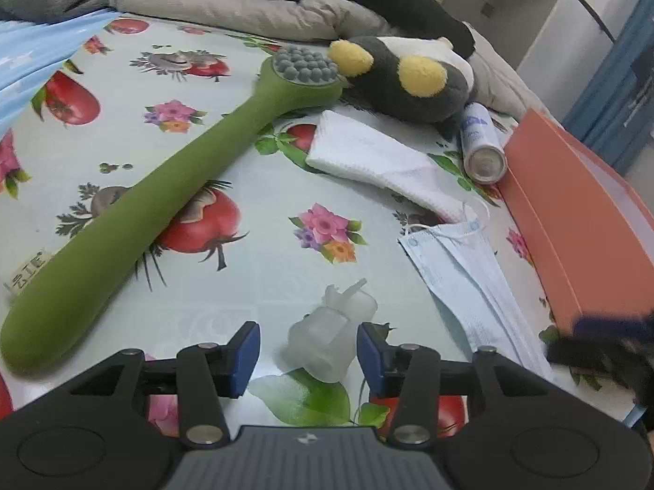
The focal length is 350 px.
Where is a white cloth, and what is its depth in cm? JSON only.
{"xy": [347, 150], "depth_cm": 31.7}
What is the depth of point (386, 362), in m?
0.101
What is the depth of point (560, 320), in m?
0.276
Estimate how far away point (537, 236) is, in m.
0.341
